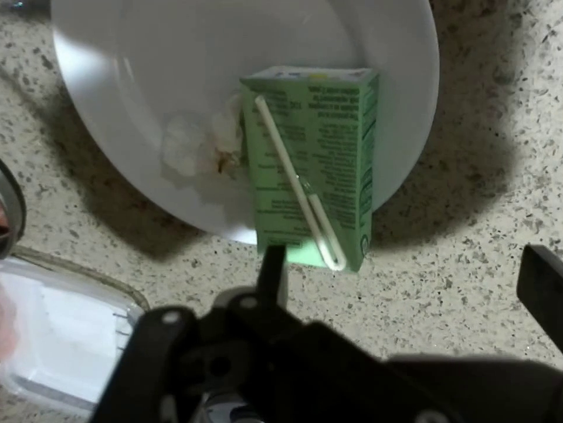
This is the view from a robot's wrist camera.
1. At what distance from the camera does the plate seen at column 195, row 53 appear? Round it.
26 cm
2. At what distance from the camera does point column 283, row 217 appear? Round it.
25 cm
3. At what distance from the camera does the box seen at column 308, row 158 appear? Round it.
22 cm
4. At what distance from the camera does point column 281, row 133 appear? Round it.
22 cm
